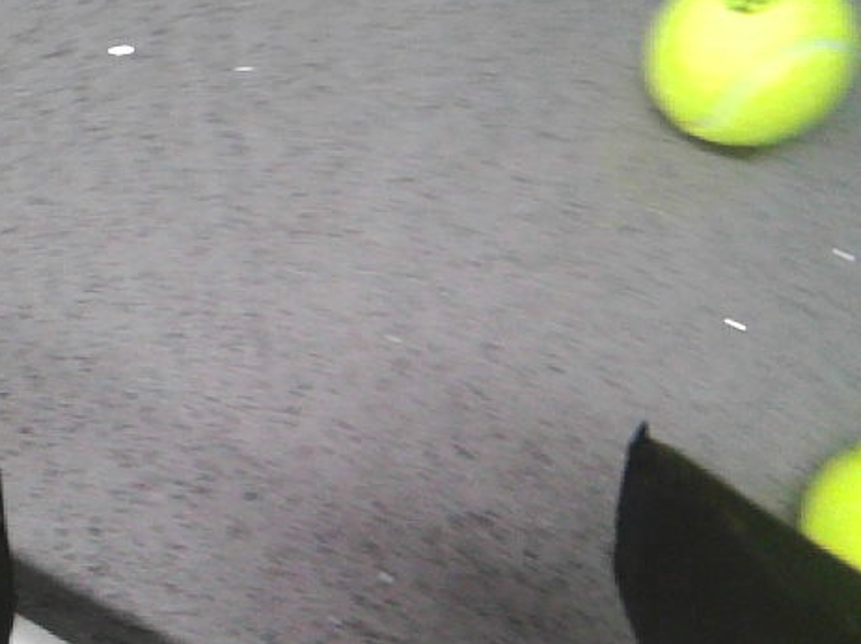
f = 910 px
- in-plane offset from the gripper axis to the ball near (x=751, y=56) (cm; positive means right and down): [15, -3]
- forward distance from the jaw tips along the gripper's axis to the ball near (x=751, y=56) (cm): 22
